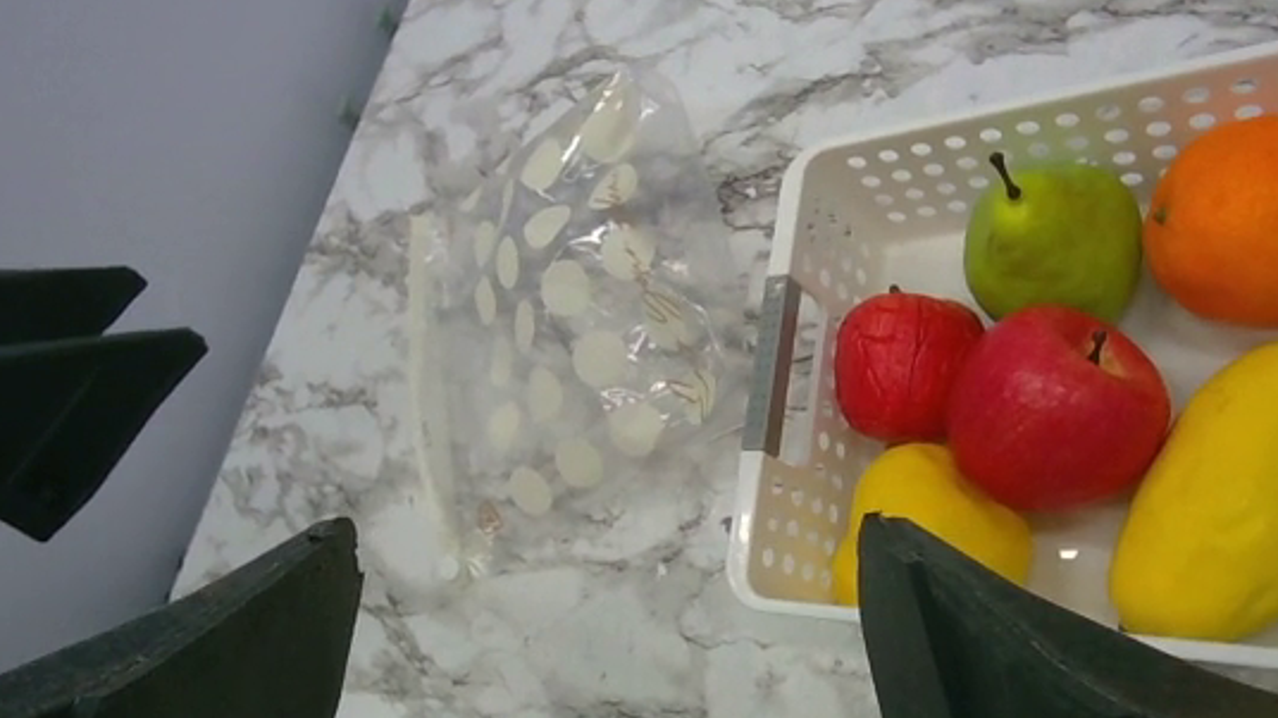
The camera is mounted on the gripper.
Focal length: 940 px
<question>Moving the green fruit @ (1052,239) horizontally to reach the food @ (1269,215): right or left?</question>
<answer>right</answer>
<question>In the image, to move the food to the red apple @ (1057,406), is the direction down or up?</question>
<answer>down</answer>
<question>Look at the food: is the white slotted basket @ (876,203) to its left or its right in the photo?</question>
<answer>left</answer>
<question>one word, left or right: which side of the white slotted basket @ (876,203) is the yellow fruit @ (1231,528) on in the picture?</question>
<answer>right</answer>
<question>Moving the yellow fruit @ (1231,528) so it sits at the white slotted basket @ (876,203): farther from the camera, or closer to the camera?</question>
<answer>farther</answer>
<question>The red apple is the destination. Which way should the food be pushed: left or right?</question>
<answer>left</answer>
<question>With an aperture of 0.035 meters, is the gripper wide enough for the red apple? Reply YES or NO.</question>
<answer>NO</answer>
